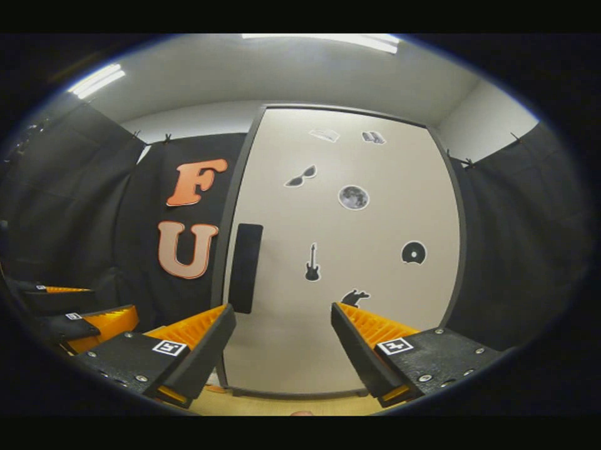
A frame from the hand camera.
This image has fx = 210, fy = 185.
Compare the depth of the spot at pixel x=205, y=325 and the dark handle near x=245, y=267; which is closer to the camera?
the spot at pixel x=205, y=325

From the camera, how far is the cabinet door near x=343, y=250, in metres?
0.27 metres.

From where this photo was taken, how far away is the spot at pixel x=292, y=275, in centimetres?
26 centimetres or so.

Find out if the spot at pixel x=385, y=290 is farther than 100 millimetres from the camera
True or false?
True

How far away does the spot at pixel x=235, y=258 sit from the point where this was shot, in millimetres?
259 millimetres from the camera.

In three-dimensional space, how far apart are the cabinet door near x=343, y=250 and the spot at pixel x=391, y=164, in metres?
It's about 0.20 metres.

